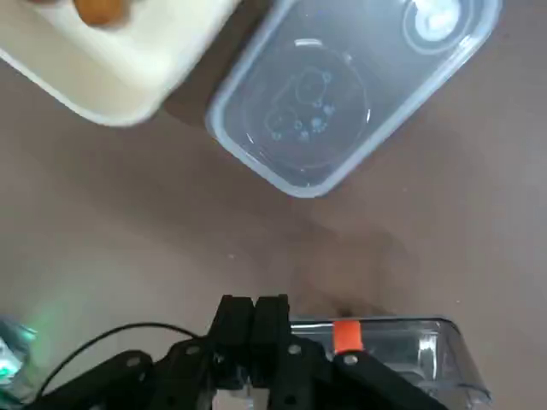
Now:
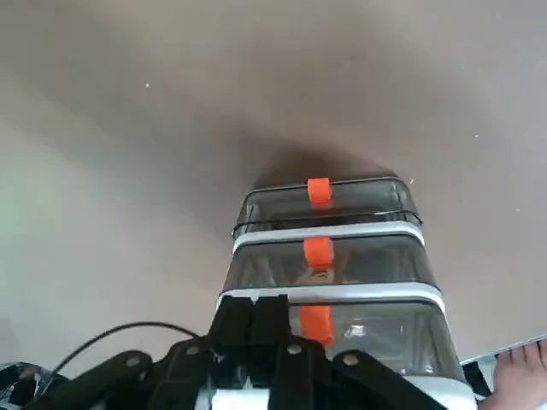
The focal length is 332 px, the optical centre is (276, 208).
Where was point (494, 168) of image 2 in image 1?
[469, 319]
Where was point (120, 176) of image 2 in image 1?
[196, 304]
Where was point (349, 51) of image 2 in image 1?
[373, 251]
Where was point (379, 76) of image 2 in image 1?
[392, 265]
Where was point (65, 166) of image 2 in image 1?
[154, 295]
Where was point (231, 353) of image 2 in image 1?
on the gripper
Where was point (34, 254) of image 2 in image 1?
[105, 349]
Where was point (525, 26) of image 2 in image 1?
[482, 249]
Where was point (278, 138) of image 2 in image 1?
[319, 292]
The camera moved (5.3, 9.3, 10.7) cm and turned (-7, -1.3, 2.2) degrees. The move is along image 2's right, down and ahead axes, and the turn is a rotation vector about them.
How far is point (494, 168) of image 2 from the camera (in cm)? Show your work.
In image 1: (469, 319)
Lens distortion: small
Corrected for the turn = (469, 319) rotated by (7, 1.3, -2.2) degrees = (476, 269)
Shift in y = 269 - 168 = 101 px
Pixels from centre = 269 - 208 = 61 px
Depth = (focal length * move down - pixels from centre * move ahead) / shift = (332 * 9.3 - 61 * 10.7) / 101 = (3087.6 - 652.7) / 101 = 2434.9 / 101 = 24.1 cm
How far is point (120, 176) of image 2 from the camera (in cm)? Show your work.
In image 1: (196, 304)
Lens distortion: small
Corrected for the turn = (196, 304) rotated by (7, 1.3, -2.2) degrees = (209, 264)
Shift in x = 209 - 120 = 89 px
Pixels from centre = 209 - 276 = -67 px
Depth = (focal length * move right - pixels from centre * move ahead) / shift = (332 * 5.3 - (-67) * 10.7) / 89 = (1759.6 - (-716.9)) / 89 = 2476.5 / 89 = 27.8 cm
